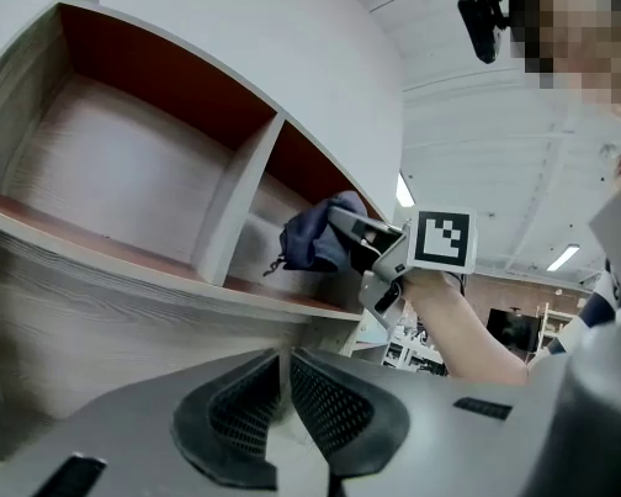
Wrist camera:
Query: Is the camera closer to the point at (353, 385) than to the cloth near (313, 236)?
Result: yes
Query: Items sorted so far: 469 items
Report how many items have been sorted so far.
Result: 469 items
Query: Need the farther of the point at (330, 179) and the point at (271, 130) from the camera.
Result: the point at (330, 179)
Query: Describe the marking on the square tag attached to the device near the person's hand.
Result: It has a black-and-white blocky pattern, like a fiducial marker, with a white border.
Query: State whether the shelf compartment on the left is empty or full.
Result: empty
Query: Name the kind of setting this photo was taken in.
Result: an indoor room like a workshop or lab
